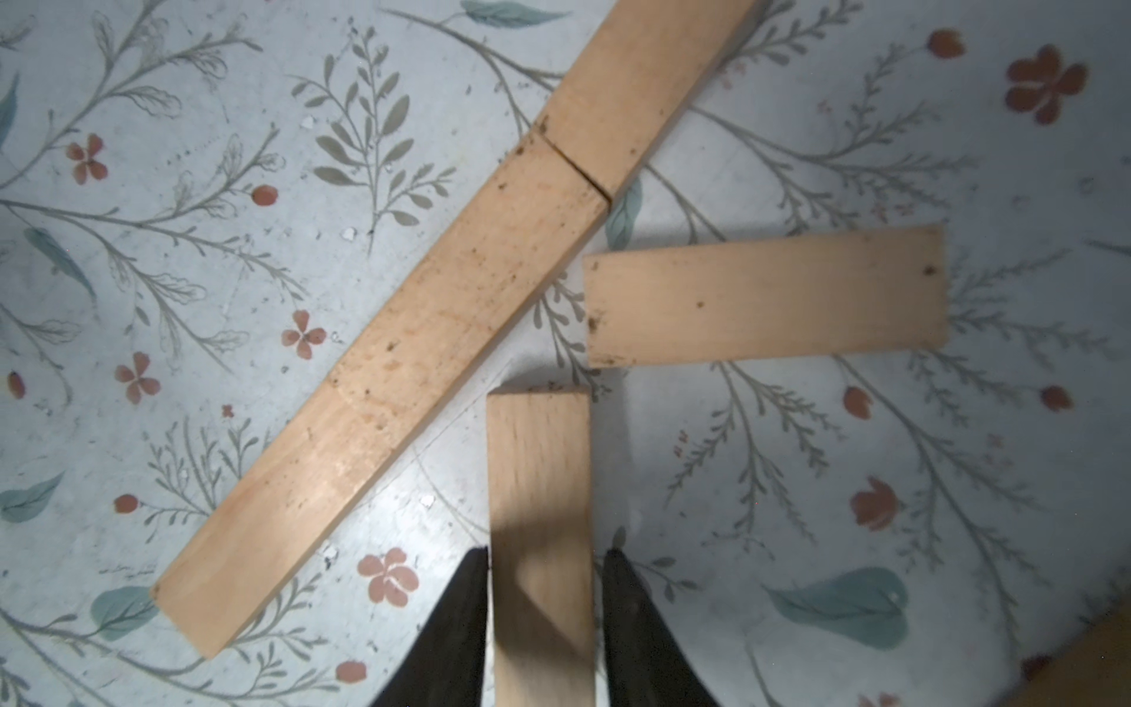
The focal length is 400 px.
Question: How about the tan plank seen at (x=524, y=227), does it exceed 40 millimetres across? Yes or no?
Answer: No.

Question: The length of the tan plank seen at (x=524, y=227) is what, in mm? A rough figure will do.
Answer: It measures roughly 150 millimetres.

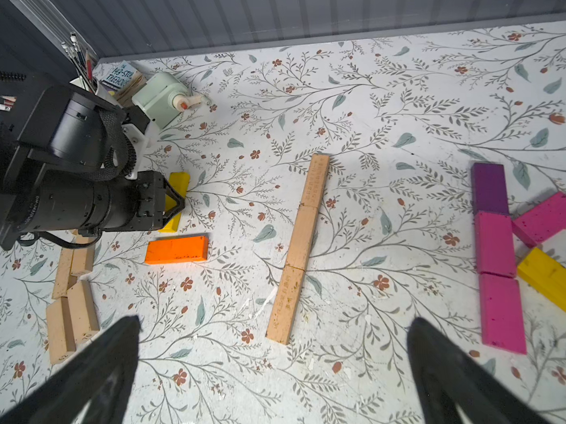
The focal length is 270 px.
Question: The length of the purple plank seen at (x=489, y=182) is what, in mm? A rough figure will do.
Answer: It measures roughly 56 millimetres.

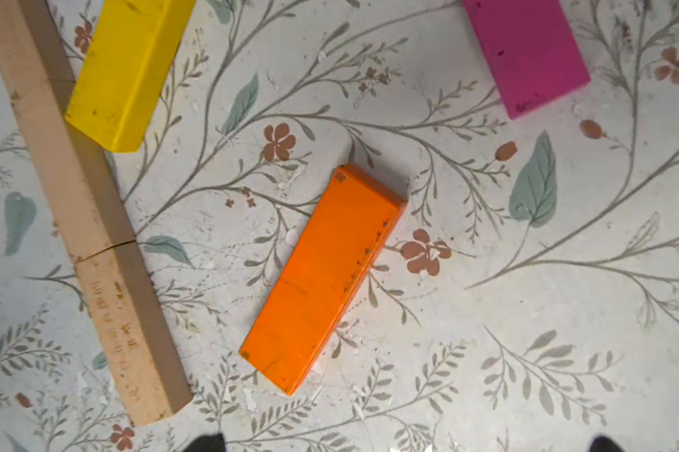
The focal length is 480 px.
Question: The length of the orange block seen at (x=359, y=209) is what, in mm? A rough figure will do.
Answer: It measures roughly 92 millimetres.

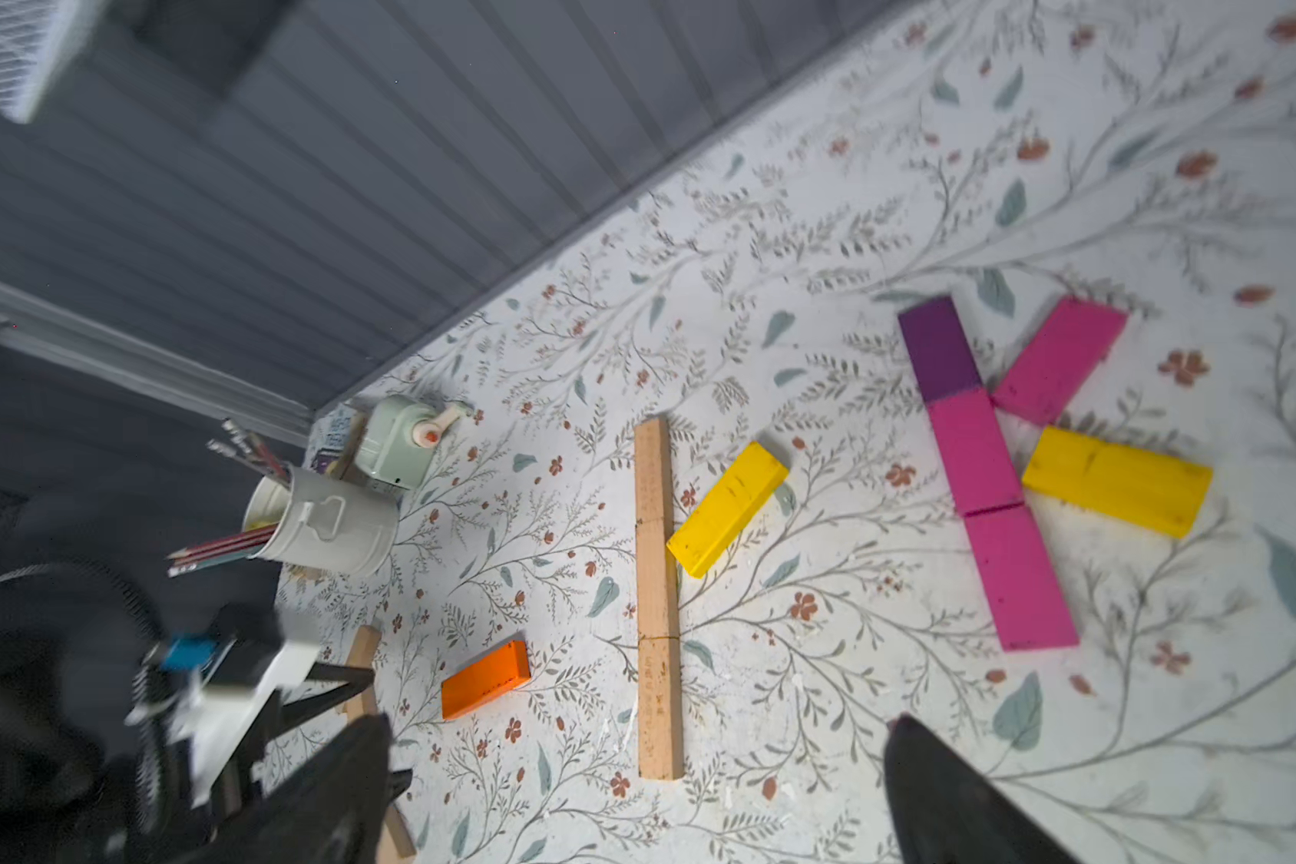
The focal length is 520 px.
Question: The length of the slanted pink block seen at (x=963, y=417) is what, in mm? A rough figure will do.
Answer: It measures roughly 60 millimetres.

